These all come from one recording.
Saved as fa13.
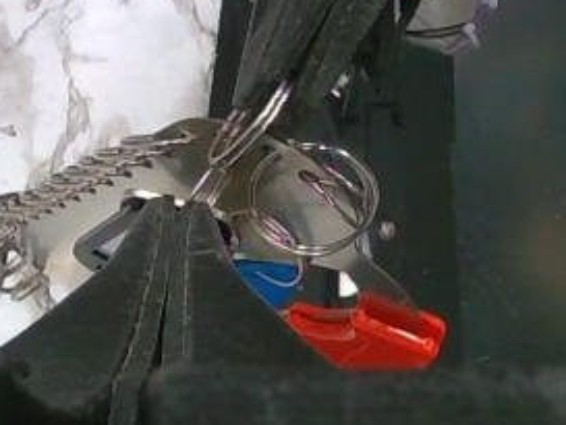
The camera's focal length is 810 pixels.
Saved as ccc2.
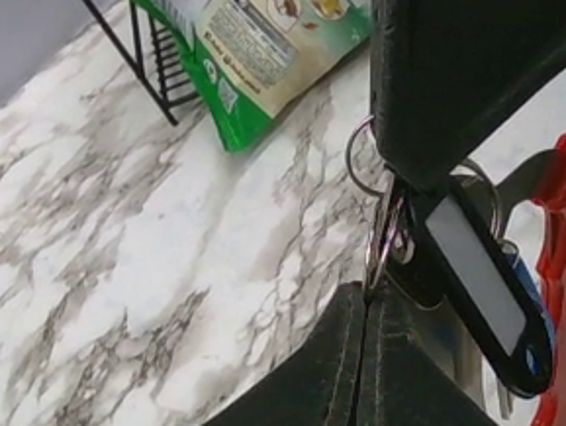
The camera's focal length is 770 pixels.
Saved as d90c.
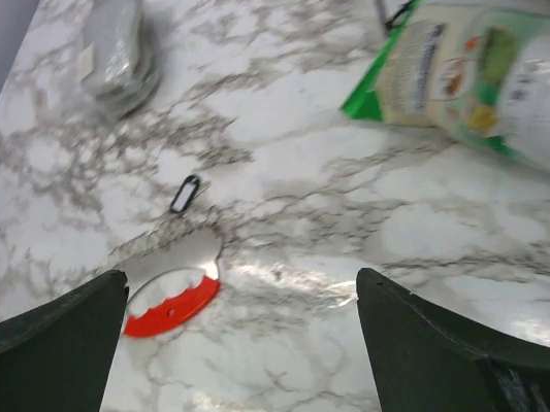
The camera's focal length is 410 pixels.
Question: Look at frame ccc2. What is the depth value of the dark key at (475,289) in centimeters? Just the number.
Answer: 15.4

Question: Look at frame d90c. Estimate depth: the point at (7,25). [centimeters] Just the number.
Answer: 71.2

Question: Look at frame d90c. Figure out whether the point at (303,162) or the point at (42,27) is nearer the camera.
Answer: point at (303,162)

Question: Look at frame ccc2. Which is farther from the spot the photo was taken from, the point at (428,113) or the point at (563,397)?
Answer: point at (563,397)

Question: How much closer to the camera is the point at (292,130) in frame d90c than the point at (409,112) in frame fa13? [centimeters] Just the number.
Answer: 13.5

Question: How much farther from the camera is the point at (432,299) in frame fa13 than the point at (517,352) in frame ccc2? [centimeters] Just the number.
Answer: 32.2

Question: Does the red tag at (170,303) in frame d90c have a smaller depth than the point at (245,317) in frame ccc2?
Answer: yes

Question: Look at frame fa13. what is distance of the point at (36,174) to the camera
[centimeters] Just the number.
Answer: 42.3

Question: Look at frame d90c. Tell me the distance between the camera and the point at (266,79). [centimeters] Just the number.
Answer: 42.4

